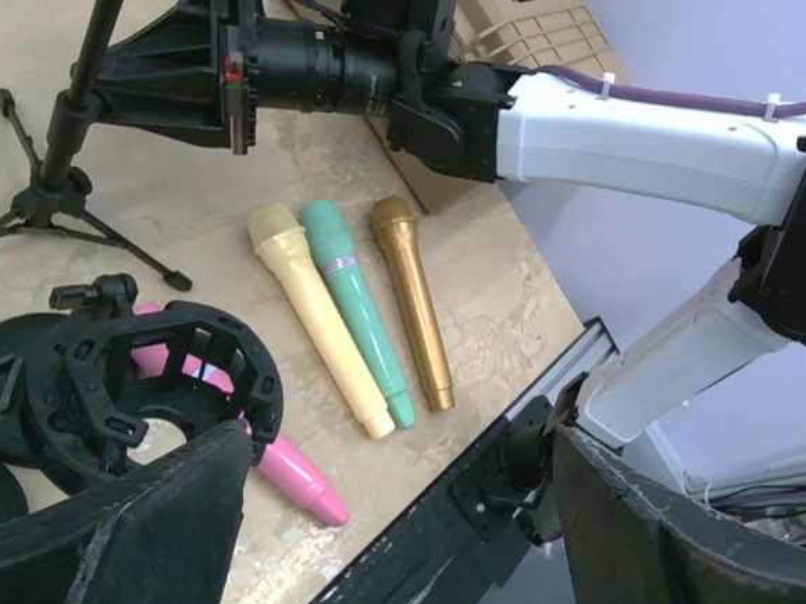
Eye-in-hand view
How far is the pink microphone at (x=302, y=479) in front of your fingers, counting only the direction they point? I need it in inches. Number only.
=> 6.0
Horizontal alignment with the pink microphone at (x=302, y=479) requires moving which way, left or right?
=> left
